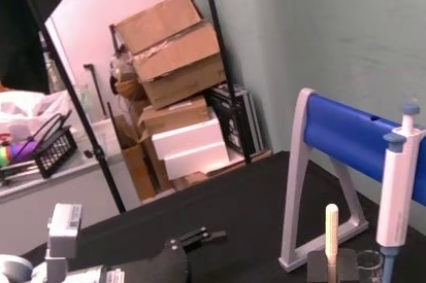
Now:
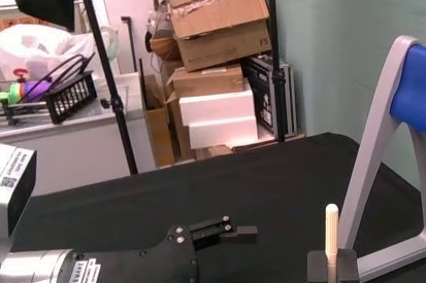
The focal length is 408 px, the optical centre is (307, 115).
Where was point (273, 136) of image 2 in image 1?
[242, 157]
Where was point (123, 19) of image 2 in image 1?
[85, 66]
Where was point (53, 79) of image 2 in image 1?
[37, 139]
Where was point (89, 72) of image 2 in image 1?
[67, 127]
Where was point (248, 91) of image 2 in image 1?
[214, 119]
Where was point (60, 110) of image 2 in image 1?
[47, 165]
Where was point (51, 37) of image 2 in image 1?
[27, 100]
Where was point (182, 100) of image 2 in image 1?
[154, 137]
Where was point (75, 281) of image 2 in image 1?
out of view
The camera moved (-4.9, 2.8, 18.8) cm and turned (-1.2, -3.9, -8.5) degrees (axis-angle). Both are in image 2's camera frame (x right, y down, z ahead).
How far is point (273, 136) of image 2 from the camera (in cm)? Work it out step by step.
In image 1: (242, 157)
Lens distortion: small
Corrected for the turn = (242, 157) rotated by (1.2, 3.9, 8.5) degrees = (265, 140)
Disparity in x = 265 - 273 = -8 px, too small to triangulate
Depth ≈ 175.3 cm
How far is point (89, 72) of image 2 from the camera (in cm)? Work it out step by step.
In image 1: (67, 127)
Lens distortion: small
Corrected for the turn = (67, 127) rotated by (1.2, 3.9, 8.5) degrees = (104, 86)
Disparity in x = 104 - 89 = 15 px
Pixels from centre = 104 - 307 = -203 px
Depth = (focal length × move right - pixels from centre × move ahead) / disparity = (408 × (-4.9) - (-203) × 18.8) / 15 = (-1999.2 - (-3816.4)) / 15 = 1817.2 / 15 = 121.1 cm
